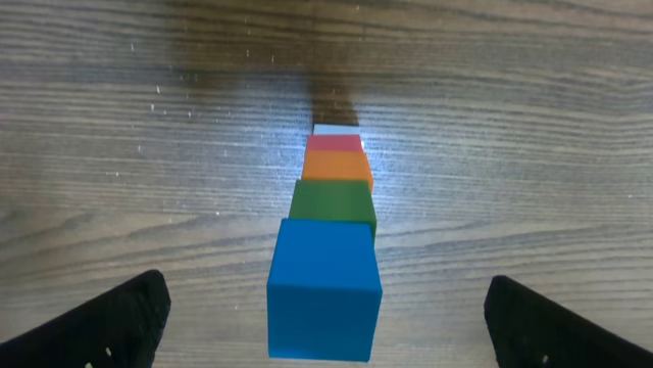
Input: Please estimate the fingertips' distance from the blue cube at (x=325, y=286). Answer in mm.
Output: 14
